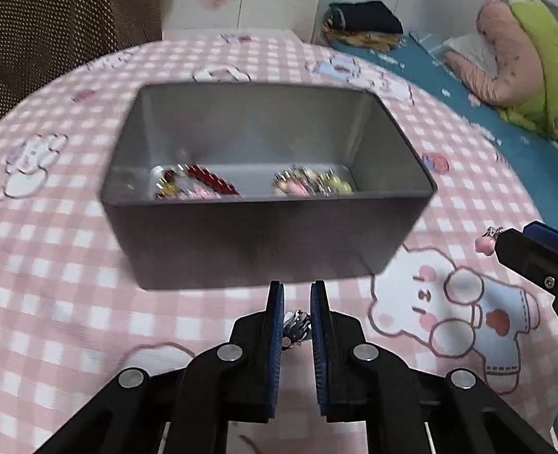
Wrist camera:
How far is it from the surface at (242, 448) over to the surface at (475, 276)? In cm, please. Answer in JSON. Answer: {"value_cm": 17.6}
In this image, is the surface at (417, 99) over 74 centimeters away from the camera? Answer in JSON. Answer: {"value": false}
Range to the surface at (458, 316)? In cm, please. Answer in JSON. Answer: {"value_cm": 16.5}
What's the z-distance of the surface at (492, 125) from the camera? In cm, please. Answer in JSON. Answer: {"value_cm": 96.1}
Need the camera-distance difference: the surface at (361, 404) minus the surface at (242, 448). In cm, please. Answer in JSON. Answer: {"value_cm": -4.8}
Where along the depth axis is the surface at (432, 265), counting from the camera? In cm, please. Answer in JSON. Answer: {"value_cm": 18.8}
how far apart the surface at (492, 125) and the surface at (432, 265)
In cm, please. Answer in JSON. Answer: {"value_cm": 111.9}
